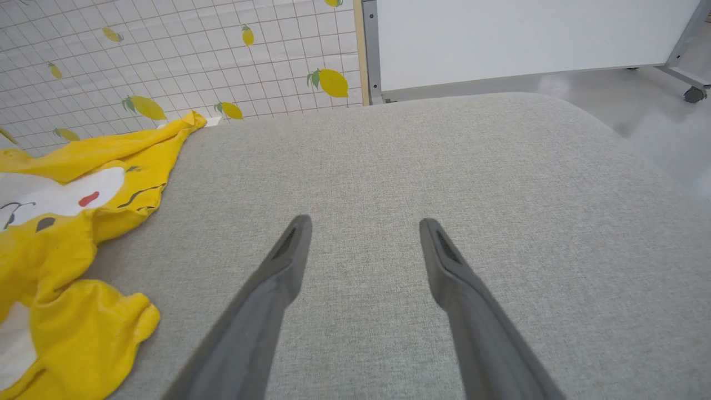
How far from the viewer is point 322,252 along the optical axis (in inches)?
7.80

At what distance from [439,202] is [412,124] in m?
0.13

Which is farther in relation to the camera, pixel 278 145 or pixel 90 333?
pixel 278 145

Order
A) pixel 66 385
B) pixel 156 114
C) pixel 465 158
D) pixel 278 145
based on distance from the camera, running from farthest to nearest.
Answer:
pixel 156 114 → pixel 278 145 → pixel 465 158 → pixel 66 385

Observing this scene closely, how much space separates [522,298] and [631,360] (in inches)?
2.49

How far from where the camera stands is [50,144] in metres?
0.90

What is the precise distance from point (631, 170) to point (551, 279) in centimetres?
17.1

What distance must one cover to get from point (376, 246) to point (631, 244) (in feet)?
0.63

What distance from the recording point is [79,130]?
87.5cm

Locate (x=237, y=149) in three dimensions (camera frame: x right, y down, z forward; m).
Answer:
(-0.136, -0.058, 0.314)

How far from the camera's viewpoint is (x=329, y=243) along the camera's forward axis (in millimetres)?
202

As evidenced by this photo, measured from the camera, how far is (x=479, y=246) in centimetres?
20.2

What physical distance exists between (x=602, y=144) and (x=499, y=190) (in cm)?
15.2

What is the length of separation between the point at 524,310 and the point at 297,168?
219mm

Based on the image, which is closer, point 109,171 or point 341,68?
point 109,171

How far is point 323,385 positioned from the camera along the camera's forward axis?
0.14 metres

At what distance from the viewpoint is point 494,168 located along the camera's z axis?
264mm

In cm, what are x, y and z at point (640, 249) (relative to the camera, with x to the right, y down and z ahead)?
(21.1, 3.7, 19.5)

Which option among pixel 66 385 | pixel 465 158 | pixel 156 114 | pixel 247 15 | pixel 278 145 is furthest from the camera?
pixel 156 114

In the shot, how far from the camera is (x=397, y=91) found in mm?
1021

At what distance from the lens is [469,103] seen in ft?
1.20

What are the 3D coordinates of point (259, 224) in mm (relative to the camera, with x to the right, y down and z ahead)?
(-78, 20, 223)

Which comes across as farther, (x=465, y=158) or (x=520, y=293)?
(x=465, y=158)
